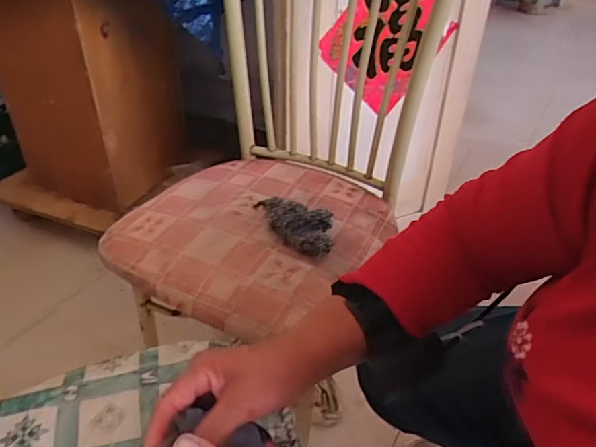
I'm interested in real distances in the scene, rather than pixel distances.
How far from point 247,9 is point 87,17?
371 mm

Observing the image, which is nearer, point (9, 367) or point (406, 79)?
point (9, 367)

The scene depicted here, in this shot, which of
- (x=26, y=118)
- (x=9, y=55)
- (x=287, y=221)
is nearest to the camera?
(x=287, y=221)

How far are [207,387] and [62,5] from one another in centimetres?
97.5

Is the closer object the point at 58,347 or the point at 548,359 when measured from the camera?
the point at 548,359

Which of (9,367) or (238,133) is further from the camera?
(238,133)

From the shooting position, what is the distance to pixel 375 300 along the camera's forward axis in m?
0.418

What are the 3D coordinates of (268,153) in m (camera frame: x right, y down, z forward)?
(-0.053, -0.127, 0.926)

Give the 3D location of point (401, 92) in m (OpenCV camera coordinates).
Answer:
(0.233, -0.296, 1.145)

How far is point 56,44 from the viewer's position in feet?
3.796

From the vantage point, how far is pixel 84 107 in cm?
130.7

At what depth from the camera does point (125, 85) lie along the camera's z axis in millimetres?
1282

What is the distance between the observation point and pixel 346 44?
2.894ft

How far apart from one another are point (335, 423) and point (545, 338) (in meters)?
0.711

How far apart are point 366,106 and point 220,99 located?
0.660m

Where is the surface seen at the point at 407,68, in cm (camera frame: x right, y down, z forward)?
(23.4, -33.0, 107.9)

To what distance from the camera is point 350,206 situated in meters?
0.787

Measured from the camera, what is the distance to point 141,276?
67.2 cm

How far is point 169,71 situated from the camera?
1.444 metres

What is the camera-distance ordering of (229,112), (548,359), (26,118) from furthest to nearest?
(229,112) → (26,118) → (548,359)

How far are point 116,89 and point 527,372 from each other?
117.7 centimetres

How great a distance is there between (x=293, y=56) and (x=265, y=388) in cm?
77.9

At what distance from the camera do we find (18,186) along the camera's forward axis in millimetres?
1414
